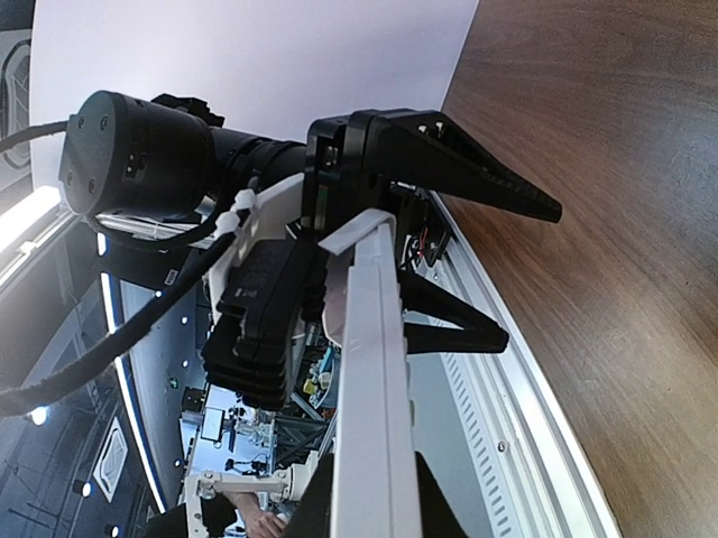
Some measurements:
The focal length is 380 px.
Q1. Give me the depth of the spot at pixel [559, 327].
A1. That's 0.280m.

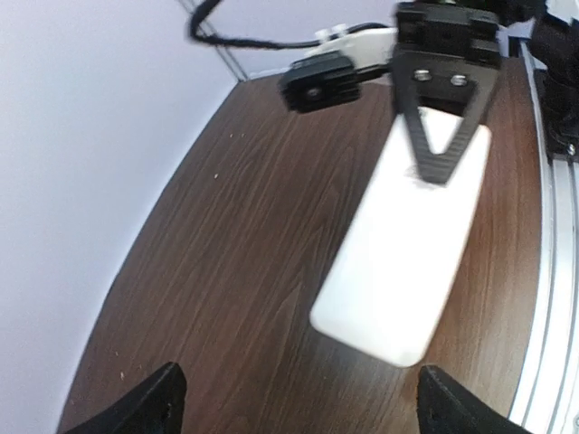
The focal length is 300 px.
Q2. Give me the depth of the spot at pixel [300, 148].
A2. That's 0.504m.

